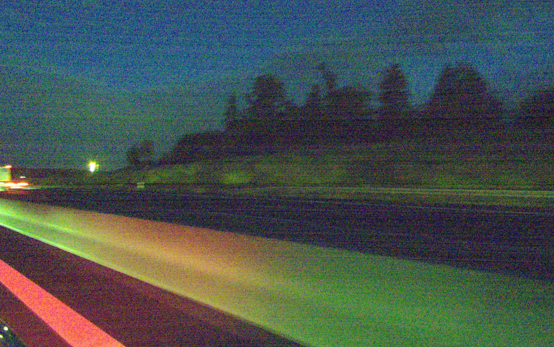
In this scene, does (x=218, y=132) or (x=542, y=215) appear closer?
(x=542, y=215)

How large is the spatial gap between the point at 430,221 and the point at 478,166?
14.7 m

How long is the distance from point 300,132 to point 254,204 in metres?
35.5

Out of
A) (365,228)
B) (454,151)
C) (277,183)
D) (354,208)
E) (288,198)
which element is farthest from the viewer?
(277,183)

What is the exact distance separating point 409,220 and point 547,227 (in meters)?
3.64

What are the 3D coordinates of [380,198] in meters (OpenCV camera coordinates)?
(6.61, 1.57, 21.07)

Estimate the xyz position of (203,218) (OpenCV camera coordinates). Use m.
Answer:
(-2.94, 1.74, 12.83)

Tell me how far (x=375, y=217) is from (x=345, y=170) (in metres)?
17.0

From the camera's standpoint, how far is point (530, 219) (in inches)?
457

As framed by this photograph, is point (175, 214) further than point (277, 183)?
No

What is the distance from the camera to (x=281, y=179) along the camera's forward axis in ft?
105

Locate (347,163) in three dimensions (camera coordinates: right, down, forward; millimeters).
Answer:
(6373, -871, 29920)

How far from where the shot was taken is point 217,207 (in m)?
17.2

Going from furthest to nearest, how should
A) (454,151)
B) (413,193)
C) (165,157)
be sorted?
(165,157) → (454,151) → (413,193)

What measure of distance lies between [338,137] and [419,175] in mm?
27520

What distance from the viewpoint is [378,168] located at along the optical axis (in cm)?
2735

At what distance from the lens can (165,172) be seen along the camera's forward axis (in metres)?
47.9

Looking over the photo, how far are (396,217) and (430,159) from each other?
1535 centimetres

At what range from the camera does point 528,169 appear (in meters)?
20.9

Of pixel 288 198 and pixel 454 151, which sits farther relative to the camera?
pixel 454 151

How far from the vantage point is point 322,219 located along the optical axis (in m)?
11.8

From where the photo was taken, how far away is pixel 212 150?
6028cm

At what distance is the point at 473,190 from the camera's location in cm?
1778
